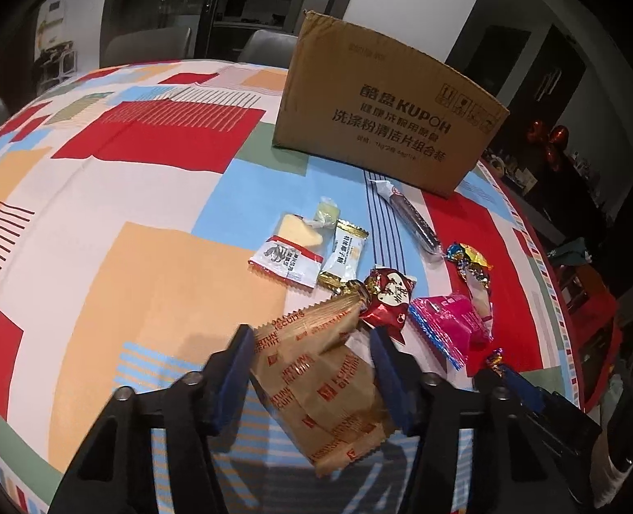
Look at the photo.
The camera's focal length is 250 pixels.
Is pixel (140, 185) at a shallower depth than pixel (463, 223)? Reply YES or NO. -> YES.
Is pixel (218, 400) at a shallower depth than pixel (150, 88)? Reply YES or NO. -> YES.
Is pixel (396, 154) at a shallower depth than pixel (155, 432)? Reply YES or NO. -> NO.
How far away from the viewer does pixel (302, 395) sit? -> Estimated at 0.093 meters.
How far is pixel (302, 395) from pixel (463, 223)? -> 0.288 meters
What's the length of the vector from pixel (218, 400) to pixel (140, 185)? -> Around 0.191 meters, point to point.
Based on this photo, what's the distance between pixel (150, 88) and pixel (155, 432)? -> Estimated: 0.506 meters.
